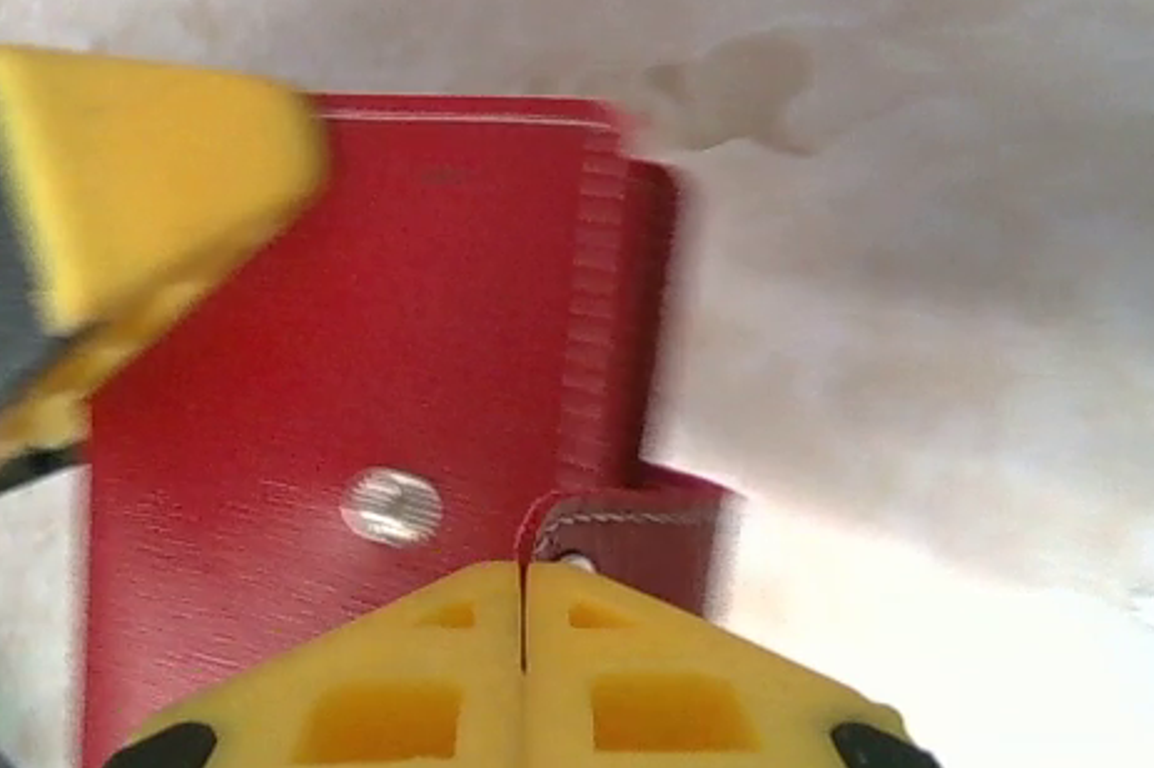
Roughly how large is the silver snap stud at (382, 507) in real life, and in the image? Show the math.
Actual span ≈ 1.3 cm
Edge pixels: (342, 507), (442, 507)
Span in the image = 442 - 342 = 100 px
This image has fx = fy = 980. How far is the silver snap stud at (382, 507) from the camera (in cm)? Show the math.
Depth = focal length × actual span / span in the image = 980 × 1.3 / 100 = 12.7 cm
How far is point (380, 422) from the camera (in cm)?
12.3
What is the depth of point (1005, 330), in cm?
18.4
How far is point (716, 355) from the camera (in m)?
0.218
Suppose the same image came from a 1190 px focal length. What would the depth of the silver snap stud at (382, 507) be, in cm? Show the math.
Depth = focal length × actual span / span in the image = 1190 × 1.3 / 100 = 15.5 cm
